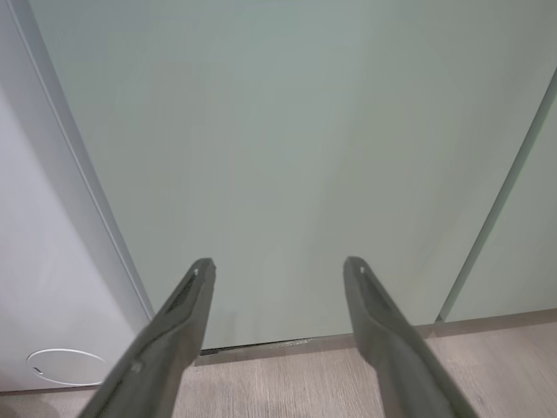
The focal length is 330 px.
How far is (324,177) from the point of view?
32.5 centimetres

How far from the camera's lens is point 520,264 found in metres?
0.45

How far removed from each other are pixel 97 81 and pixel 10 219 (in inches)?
6.23

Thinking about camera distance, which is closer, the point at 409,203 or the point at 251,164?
the point at 251,164

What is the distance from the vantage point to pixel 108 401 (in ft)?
0.19

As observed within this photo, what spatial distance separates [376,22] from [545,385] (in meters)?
0.63

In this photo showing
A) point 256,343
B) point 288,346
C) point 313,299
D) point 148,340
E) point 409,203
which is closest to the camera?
point 148,340

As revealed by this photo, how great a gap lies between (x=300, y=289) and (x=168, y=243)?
179mm

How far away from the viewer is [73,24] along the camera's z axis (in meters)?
0.23

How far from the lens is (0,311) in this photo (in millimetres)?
360

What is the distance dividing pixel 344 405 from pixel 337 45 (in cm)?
49.9

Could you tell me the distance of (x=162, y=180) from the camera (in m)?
0.30

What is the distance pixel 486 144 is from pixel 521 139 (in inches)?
1.52

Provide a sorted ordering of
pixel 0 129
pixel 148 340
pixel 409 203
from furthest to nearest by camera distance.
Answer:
pixel 409 203 → pixel 0 129 → pixel 148 340

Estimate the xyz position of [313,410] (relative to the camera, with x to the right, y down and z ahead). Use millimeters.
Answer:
(56, 320, 484)

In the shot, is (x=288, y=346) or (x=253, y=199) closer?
(x=253, y=199)

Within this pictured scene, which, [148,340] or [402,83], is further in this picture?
[402,83]

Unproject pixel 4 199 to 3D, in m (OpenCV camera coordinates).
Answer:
(-0.241, -0.009, 0.280)

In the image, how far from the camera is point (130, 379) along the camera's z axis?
0.203 feet

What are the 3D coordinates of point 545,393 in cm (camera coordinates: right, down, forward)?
(44.3, 30.4, 49.1)

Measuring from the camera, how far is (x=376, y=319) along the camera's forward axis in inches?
3.20

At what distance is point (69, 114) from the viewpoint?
0.27m

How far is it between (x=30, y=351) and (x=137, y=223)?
0.28m
